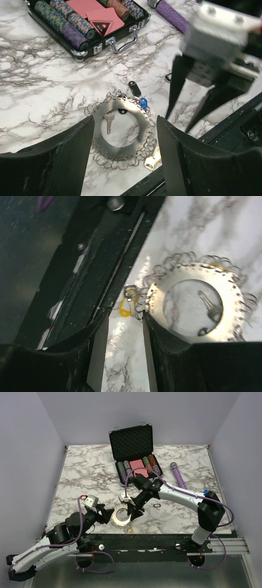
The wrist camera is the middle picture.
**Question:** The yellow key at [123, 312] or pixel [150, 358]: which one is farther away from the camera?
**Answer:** The yellow key at [123, 312]

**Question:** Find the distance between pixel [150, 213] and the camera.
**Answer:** 28.9 centimetres

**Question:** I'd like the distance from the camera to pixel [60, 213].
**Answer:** 32.2 centimetres

